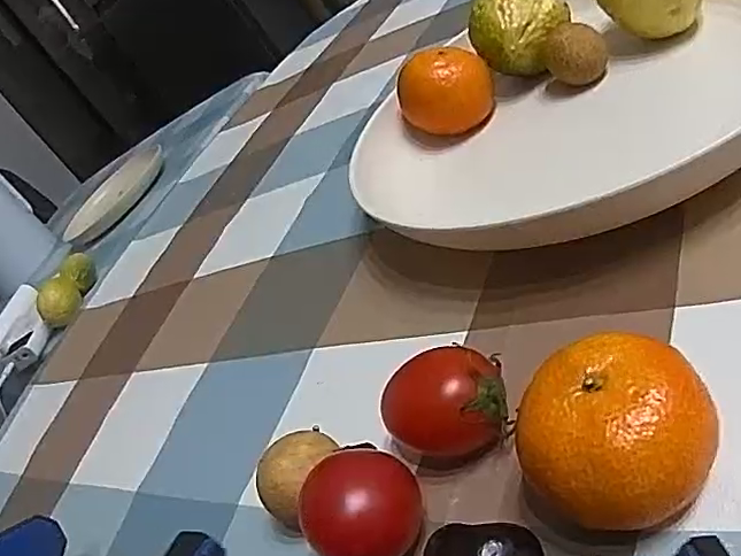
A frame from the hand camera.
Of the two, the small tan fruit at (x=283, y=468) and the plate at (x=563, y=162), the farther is the plate.
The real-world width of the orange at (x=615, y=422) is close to 41mm.
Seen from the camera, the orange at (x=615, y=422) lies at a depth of 130mm.
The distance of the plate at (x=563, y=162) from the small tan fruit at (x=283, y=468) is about 149mm.
